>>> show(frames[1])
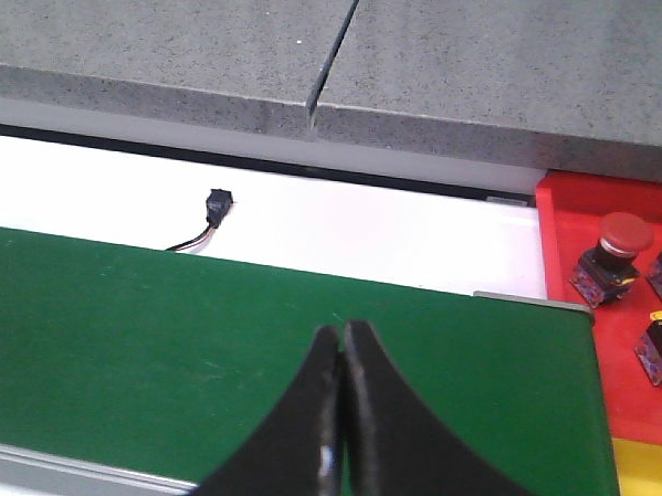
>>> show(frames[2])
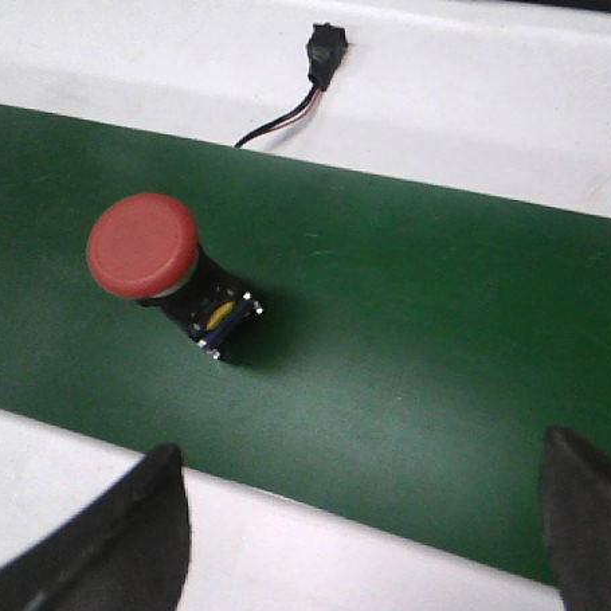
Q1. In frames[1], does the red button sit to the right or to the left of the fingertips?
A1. Right

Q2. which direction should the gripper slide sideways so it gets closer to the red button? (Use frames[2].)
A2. Left

